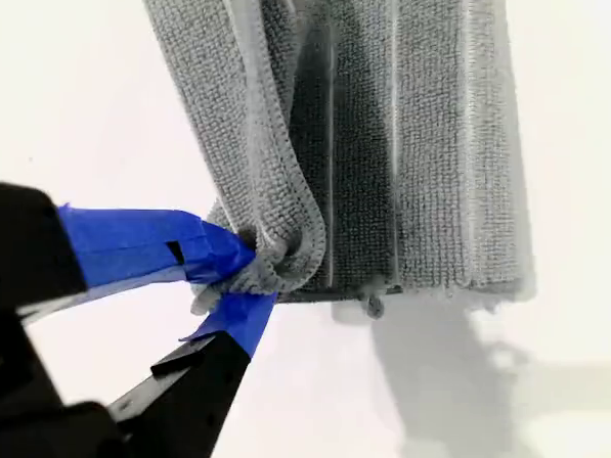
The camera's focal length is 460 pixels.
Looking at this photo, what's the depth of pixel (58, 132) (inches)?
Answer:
Around 15.5 inches
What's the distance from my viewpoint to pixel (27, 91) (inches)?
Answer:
Around 16.4 inches
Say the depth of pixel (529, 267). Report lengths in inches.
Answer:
Around 6.4 inches
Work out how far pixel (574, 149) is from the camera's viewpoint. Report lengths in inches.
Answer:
Around 6.0 inches
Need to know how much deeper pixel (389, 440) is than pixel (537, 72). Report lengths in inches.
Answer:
Around 1.8 inches
